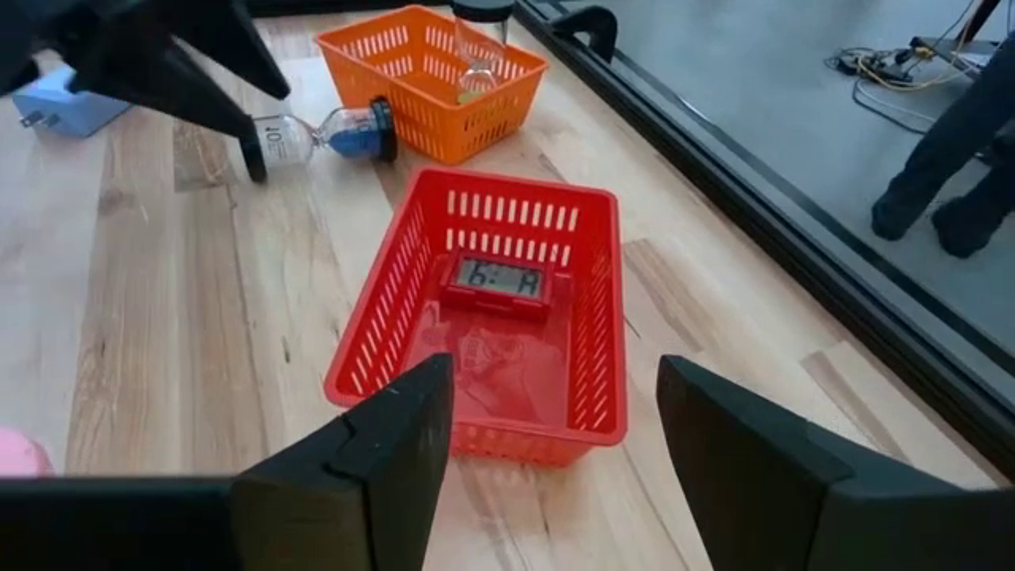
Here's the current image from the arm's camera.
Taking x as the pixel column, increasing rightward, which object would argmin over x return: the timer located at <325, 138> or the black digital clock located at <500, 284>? The timer.
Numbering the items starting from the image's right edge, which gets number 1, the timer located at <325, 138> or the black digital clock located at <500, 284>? The black digital clock.
